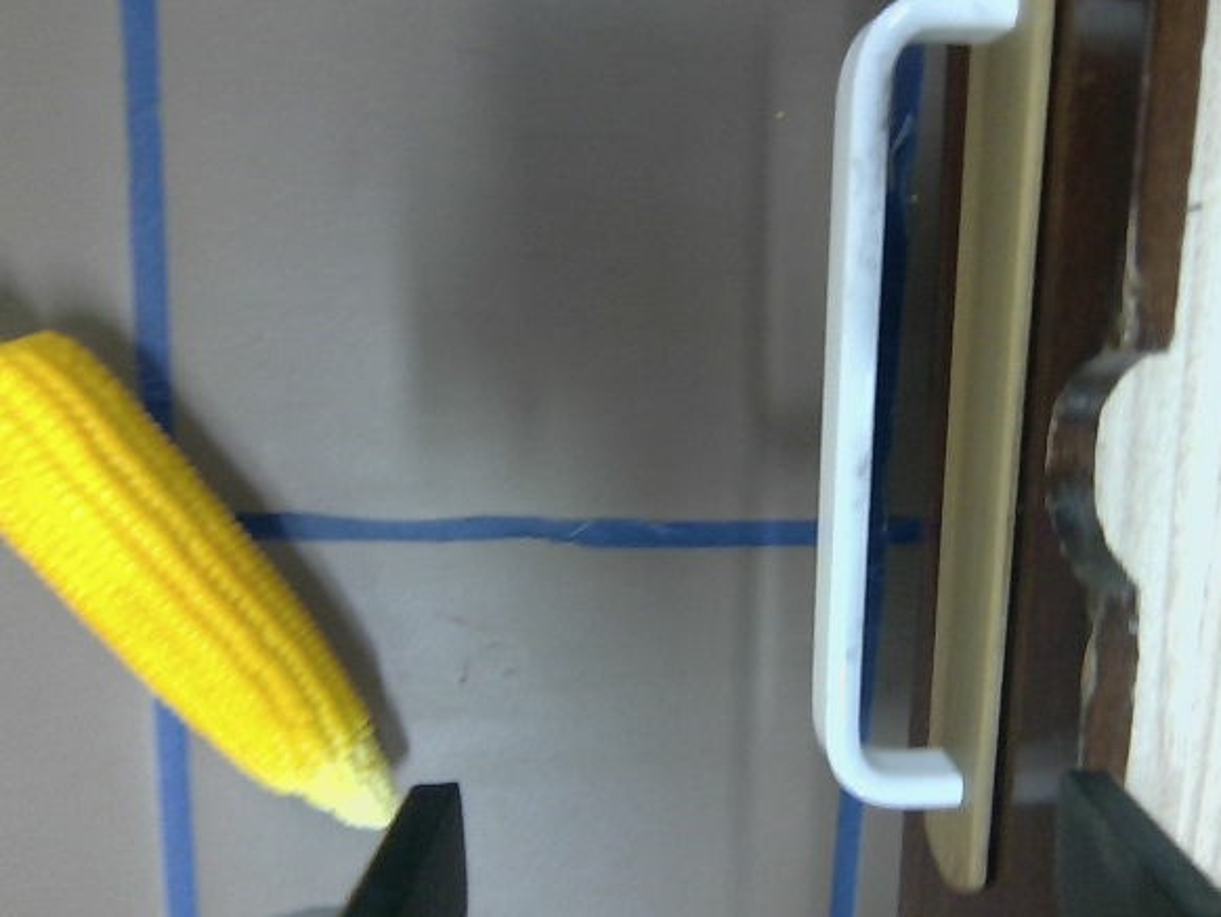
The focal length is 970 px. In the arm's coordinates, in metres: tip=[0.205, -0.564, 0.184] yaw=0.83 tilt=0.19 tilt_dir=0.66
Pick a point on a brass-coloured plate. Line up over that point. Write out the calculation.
Brass-coloured plate: pixel (1010, 70)
Going straight down, the gripper lands at: (619, 542)
Offset right in the image ~ 0.056 m
Offset up in the image ~ 0.121 m
Image right, in the arm's axes = (cos(yaw), sin(yaw)) = (cos(0.83), sin(0.83)) = (0.675, 0.738)
Image up, in the arm's axes = (-sin(yaw), cos(yaw)) = (-0.738, 0.675)
Move = offset right * image right + offset up * image up = 0.056 * (0.675, 0.738) + 0.121 * (-0.738, 0.675) = (-0.051, 0.123) m
Target = tip + move = (0.205, -0.564) + (-0.051, 0.123) = (0.154, -0.441) m
Distance to move = sqrt((-0.051)**2 + 0.123**2) = 0.133 m
Lined up before the move (within 0.02 m)? 0.133 >= 0.02, so no
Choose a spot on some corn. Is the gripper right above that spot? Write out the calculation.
Corn: pixel (114, 519)
Going straight down, the gripper lands at: (619, 542)
Offset right in the image ~ -0.143 m
Offset up in the image ~ 0.028 m
Image right, in the arm's axes = (cos(yaw), sin(yaw)) = (cos(0.83), sin(0.83)) = (0.675, 0.738)
Image up, in the arm's axes = (-sin(yaw), cos(yaw)) = (-0.738, 0.675)
Move = offset right * image right + offset up * image up = -0.143 * (0.675, 0.738) + 0.028 * (-0.738, 0.675) = (-0.117, -0.087) m
Target = tip + move = (0.205, -0.564) + (-0.117, -0.087) = (0.088, -0.651) m
Distance to move = sqrt((-0.117)**2 + (-0.087)**2) = 0.146 m
Lined up (within 0.02 m)? 0.146 >= 0.02, so no
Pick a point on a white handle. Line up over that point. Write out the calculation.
White handle: pixel (953, 15)
Going straight down, the gripper lands at: (619, 542)
Offset right in the image ~ 0.046 m
Offset up in the image ~ 0.132 m
Image right, in the arm's axes = (cos(yaw), sin(yaw)) = (cos(0.83), sin(0.83)) = (0.675, 0.738)
Image up, in the arm's axes = (-sin(yaw), cos(yaw)) = (-0.738, 0.675)
Move = offset right * image right + offset up * image up = 0.046 * (0.675, 0.738) + 0.132 * (-0.738, 0.675) = (-0.066, 0.123) m
Target = tip + move = (0.205, -0.564) + (-0.066, 0.123) = (0.139, -0.441) m
Distance to move = sqrt((-0.066)**2 + 0.123**2) = 0.140 m
Lined up before the move (within 0.02 m)? 0.140 >= 0.02, so no
